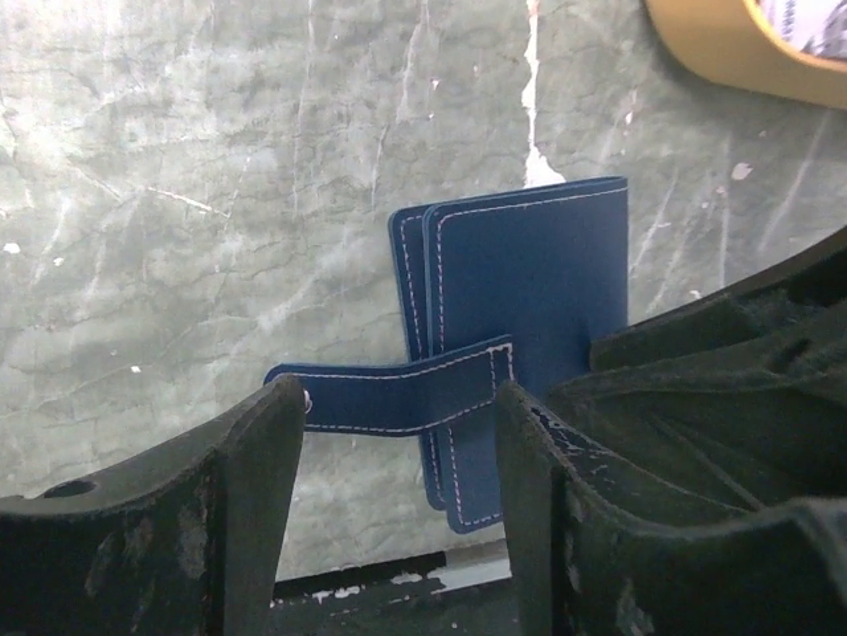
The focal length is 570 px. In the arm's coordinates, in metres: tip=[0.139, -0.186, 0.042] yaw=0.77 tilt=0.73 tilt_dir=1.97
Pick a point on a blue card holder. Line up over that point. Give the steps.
Blue card holder: pixel (514, 257)
Spot straight below the gripper: (386, 376)
Offset right in the picture ≈ 0.039 m
Offset up in the picture ≈ 0.032 m
Picture right, in the arm's axes = (cos(yaw), sin(yaw)) = (cos(0.77), sin(0.77)) = (0.718, 0.696)
Picture up, in the arm's axes = (-sin(yaw), cos(yaw)) = (-0.696, 0.718)
Move = offset right × picture right + offset up × picture up = 0.039 × (0.718, 0.696) + 0.032 × (-0.696, 0.718) = (0.006, 0.050) m
Goal = tip + move = (0.139, -0.186) + (0.006, 0.050) = (0.145, -0.136) m
Distance to move = √(0.006² + 0.050²) = 0.050 m
Already lined up (within 0.02 m)? 0.050 ≥ 0.02, so no
